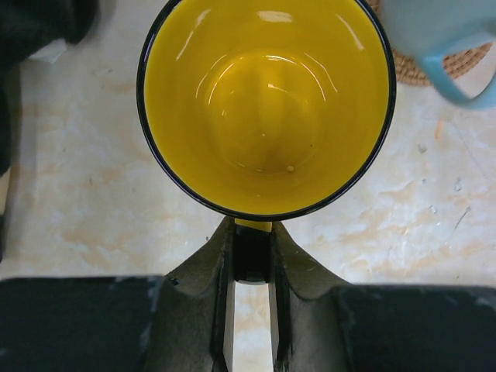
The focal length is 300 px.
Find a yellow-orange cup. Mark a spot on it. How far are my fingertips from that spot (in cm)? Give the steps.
Where the fingertips would meet: at (253, 225), depth ≈ 14.9 cm
Yellow-orange cup: at (266, 97), depth ≈ 14.6 cm
Ahead = object depth - fingertip depth = 14.6 - 14.9 = -0.3 cm
Right of the fingertips ≈ 0.6 cm
Down from the fingertips ≈ -6.2 cm
Distance = √(ahead² + right² + down²) = √((-0.3)² + 0.6² + (-6.2)²) = 6.2 cm
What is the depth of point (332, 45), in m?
0.117
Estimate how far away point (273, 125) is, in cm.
14.8
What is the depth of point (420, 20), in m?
0.157
